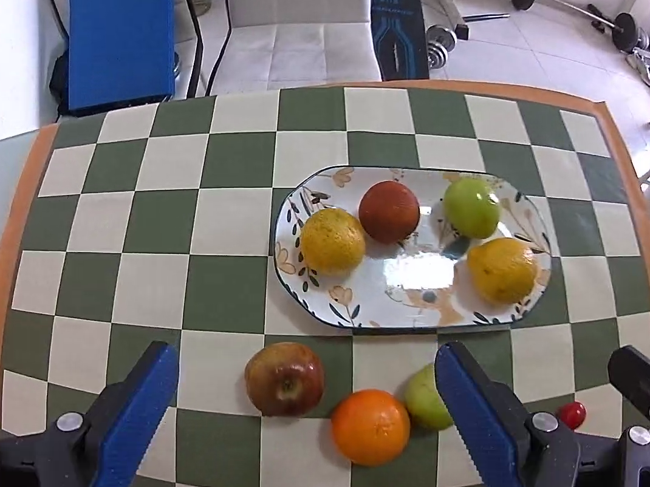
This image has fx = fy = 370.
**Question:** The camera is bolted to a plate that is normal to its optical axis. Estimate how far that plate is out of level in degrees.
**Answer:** 21

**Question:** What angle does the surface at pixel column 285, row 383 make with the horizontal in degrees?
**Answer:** 9

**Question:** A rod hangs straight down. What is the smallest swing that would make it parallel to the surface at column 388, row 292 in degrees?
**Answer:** 84

